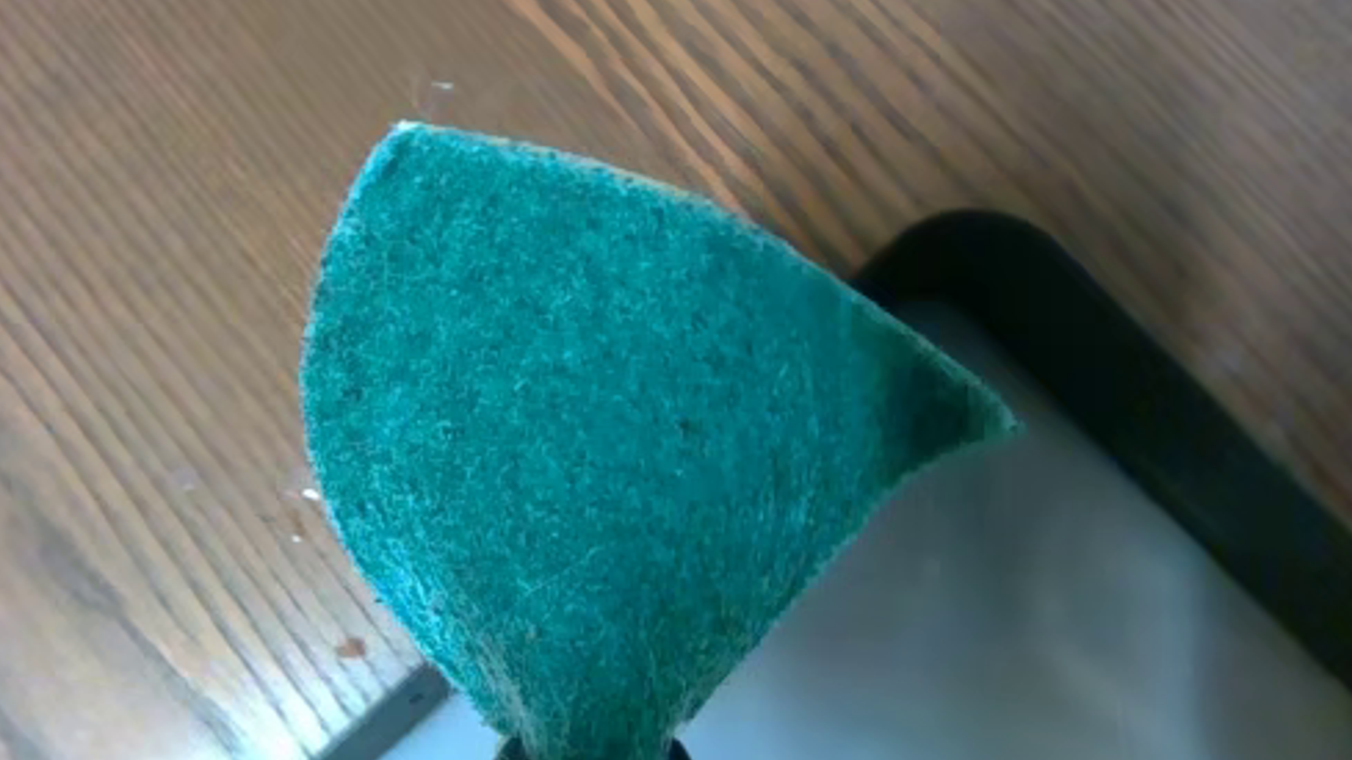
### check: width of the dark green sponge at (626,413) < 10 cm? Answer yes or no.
yes

